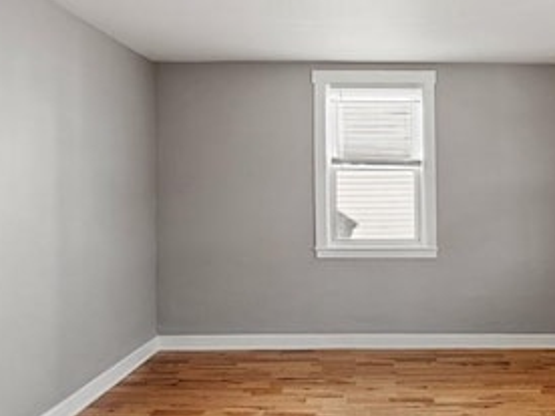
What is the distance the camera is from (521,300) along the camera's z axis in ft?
19.0

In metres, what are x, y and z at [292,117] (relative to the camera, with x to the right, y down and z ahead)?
(0.14, -0.74, 5.98)

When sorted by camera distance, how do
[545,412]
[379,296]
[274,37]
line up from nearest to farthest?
[545,412], [274,37], [379,296]

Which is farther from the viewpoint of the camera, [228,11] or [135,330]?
[135,330]

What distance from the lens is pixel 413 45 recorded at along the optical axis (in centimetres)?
518

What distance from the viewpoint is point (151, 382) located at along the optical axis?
5171 millimetres

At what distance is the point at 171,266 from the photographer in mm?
6135

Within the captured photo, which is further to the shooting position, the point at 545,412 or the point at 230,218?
the point at 230,218

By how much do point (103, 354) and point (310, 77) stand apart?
265 cm

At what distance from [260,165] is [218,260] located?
851 mm

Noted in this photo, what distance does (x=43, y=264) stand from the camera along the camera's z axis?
4.14 meters

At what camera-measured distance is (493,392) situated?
456cm

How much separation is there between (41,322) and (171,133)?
2373mm

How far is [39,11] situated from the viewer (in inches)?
162

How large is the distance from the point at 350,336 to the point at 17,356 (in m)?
2.86

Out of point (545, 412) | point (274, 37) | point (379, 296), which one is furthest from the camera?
point (379, 296)

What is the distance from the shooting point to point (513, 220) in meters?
5.81

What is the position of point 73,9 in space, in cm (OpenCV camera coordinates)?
(-116, -116, 442)

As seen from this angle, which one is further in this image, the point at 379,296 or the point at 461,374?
the point at 379,296

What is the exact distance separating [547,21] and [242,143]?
8.77 feet

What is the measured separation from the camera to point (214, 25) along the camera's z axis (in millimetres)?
4703

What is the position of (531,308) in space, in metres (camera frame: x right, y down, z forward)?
(2.12, 0.84, 5.79)

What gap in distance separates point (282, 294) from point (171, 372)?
1.11 meters
